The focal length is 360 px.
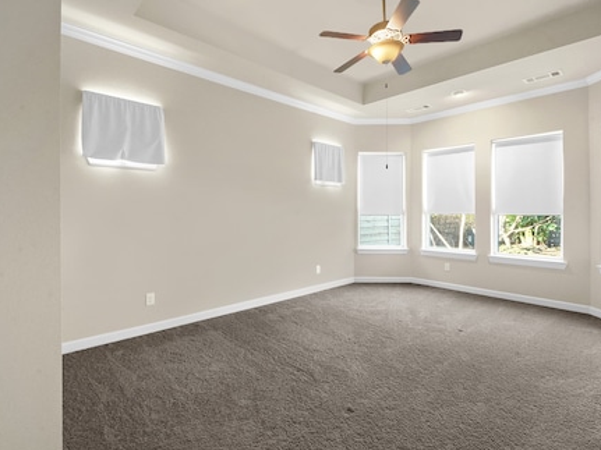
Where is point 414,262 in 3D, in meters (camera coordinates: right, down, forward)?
(1.92, 0.61, 5.99)

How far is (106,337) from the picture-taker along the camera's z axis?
11.5 ft

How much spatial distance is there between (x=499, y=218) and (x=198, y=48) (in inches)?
176

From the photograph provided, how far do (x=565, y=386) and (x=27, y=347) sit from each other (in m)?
3.23

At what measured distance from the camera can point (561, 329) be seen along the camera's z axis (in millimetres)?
3710

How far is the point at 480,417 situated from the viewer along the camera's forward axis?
2206 millimetres

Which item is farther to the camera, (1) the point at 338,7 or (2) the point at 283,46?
(2) the point at 283,46

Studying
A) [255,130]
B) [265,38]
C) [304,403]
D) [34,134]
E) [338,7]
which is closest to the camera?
[34,134]

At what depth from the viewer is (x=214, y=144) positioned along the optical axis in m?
4.22

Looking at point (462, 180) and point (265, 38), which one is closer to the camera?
point (265, 38)

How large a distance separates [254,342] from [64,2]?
10.6 ft

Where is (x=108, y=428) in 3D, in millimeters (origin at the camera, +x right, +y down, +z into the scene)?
(-1093, 1158, 2212)

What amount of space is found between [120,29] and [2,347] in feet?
9.35

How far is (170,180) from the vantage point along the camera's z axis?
12.8 ft

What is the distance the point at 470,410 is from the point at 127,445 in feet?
6.58

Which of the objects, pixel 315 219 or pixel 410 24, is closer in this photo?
pixel 410 24

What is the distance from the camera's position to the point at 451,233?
5.65 metres

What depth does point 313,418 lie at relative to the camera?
7.40 ft

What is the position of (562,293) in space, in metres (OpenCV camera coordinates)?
(3.30, 0.85, 4.42)

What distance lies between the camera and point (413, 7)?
235cm

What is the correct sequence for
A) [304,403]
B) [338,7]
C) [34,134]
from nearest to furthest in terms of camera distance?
[34,134] → [304,403] → [338,7]

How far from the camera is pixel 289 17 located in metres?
3.44

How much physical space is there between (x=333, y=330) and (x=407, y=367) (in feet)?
3.32
